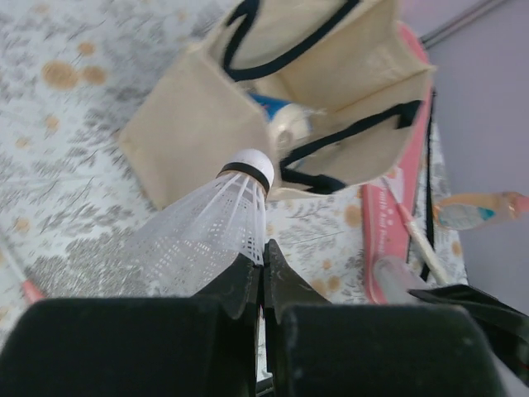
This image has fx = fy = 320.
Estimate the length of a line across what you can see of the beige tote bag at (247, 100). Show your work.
True span ≈ 34.6 cm
Edge pixels: (138, 109), (428, 86)
Span in pixels = √((428 - 138)² + (109 - 86)²) = 291 px
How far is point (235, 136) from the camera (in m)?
0.281
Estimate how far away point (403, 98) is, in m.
0.415
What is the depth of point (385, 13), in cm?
40.0
